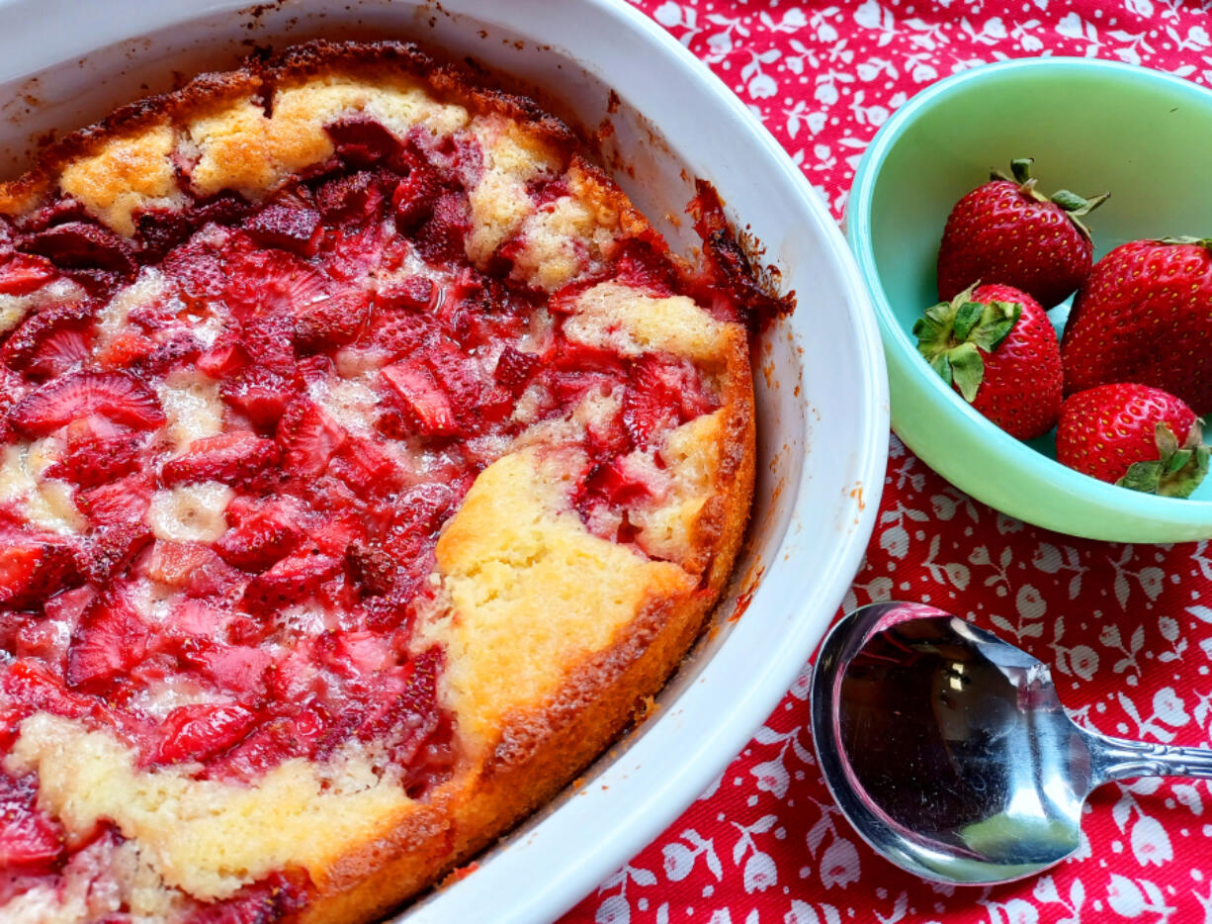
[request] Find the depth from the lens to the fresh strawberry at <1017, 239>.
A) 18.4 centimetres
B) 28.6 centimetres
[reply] B)
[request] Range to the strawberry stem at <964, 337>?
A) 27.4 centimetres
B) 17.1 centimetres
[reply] A)
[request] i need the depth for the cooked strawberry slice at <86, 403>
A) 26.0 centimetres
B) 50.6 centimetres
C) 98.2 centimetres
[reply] A)
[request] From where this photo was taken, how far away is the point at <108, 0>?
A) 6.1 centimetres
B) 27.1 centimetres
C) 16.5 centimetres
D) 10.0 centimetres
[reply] B)
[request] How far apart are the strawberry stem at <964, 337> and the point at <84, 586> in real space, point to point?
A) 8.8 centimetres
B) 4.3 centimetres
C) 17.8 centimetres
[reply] C)
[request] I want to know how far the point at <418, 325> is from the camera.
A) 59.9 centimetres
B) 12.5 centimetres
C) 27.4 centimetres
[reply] C)
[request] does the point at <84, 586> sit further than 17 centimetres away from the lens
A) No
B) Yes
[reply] B)
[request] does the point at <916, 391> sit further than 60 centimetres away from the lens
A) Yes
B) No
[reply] B)
